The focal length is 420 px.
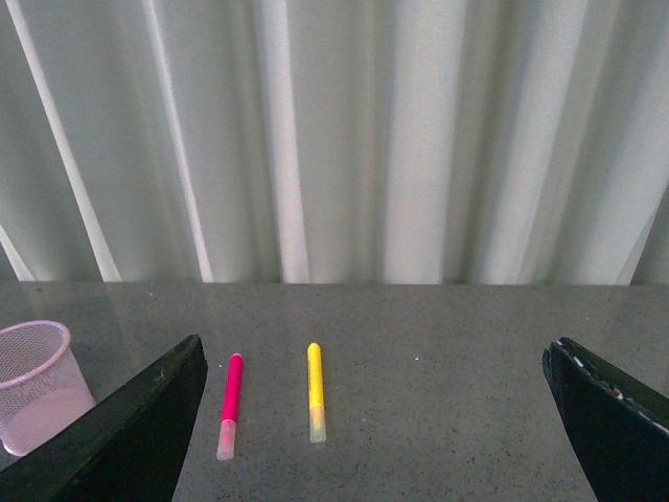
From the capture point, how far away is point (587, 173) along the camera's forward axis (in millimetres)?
592

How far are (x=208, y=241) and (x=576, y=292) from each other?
0.56 m

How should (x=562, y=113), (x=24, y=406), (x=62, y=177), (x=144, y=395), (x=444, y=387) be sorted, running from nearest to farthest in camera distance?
1. (x=144, y=395)
2. (x=24, y=406)
3. (x=444, y=387)
4. (x=562, y=113)
5. (x=62, y=177)

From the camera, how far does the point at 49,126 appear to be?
0.56m

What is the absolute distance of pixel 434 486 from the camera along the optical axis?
1.192 feet

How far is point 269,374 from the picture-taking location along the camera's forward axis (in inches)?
19.06

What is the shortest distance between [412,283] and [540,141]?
0.27m

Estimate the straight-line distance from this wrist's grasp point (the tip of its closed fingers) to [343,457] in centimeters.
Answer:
33.4

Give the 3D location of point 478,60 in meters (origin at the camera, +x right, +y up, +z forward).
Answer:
(0.178, 0.243, 0.513)

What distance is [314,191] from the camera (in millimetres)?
572

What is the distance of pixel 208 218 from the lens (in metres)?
0.60

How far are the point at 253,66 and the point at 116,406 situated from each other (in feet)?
1.75

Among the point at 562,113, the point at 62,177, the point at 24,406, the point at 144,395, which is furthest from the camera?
the point at 62,177

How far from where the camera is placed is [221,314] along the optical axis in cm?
59.0

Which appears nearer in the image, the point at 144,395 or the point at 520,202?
the point at 144,395

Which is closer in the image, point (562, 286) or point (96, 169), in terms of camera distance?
point (96, 169)

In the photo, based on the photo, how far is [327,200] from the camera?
0.59 metres

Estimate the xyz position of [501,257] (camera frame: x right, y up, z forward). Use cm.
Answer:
(24.9, -0.3, 62.1)

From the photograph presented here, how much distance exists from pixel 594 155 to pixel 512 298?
0.23m

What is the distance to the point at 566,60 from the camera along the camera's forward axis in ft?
1.55

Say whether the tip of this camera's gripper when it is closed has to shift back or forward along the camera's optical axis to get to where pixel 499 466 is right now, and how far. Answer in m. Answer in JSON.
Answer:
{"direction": "forward", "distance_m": 0.277}

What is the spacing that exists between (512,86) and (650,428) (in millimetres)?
535

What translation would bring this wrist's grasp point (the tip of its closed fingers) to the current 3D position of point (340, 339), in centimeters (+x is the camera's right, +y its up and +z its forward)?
(-0.1, -8.5, 43.8)

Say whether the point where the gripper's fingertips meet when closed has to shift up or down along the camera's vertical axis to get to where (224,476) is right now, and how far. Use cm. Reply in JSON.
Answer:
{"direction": "down", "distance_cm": 17.7}

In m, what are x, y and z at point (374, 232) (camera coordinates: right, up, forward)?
(0.061, 0.036, 0.646)

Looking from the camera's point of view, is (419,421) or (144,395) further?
(419,421)

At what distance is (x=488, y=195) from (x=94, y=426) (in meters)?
0.60
